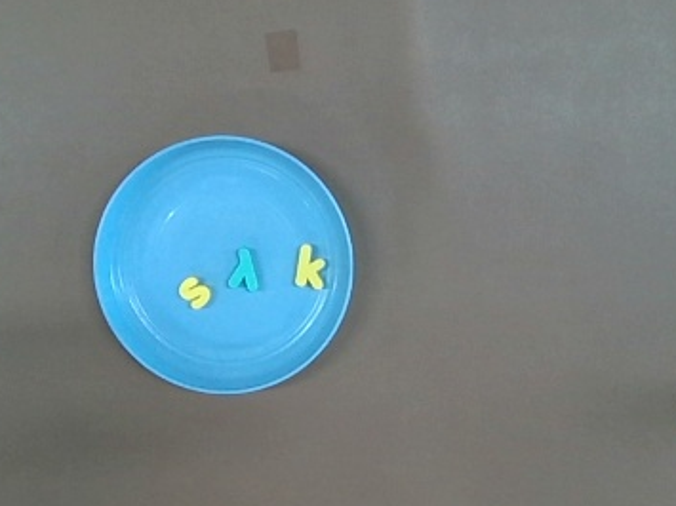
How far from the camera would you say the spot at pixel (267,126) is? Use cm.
57.2 centimetres.
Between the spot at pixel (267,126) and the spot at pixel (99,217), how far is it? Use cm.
15.0 centimetres.
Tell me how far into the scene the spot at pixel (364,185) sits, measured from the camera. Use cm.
57.8 centimetres.
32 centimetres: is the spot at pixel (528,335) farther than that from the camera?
Yes.
